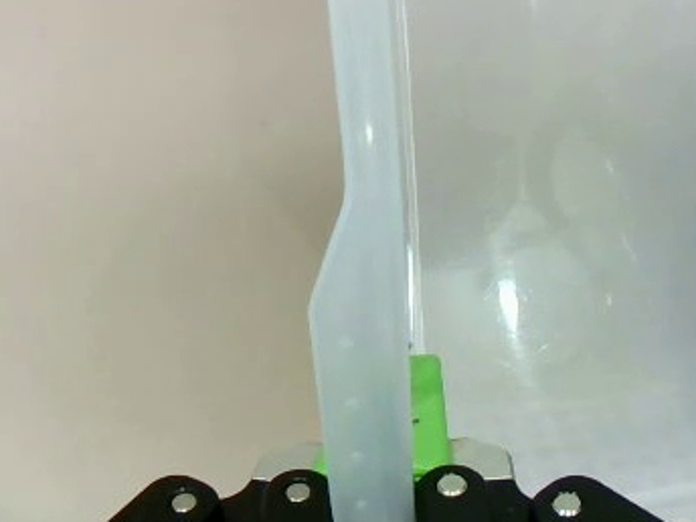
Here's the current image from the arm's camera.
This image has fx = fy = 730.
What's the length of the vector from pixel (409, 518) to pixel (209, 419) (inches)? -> 8.4in
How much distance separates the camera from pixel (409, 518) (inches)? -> 4.5in
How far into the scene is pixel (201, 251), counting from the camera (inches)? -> 11.1in
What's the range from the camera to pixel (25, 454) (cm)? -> 36.6cm
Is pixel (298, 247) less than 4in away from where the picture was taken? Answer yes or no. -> no
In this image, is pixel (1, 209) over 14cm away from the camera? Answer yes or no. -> yes
